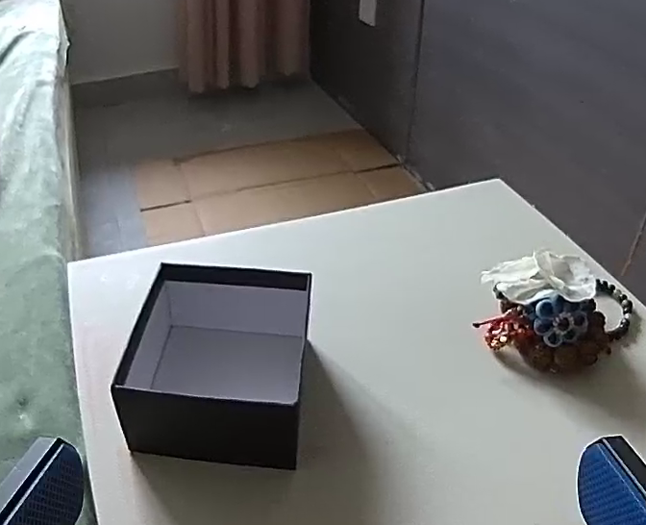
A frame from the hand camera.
Q1. How far back from the lens is the point at [114, 282]?
A1. 460 mm

Q2. what depth is the point at [588, 41] at
A2. 847 mm

Q3. Find the real distance, not the image one, between the point at [114, 282] and the point at [382, 14].
A3. 1253 mm

Q4. Depth of the point at [424, 330] from the viewer?
A4. 430 mm

Q5. How distant is the point at [4, 180] from the point at [588, 41]?
A5. 871 mm

Q6. What is the direct line distance between the point at [424, 330] and the point at [298, 4]?
A6. 1612 mm

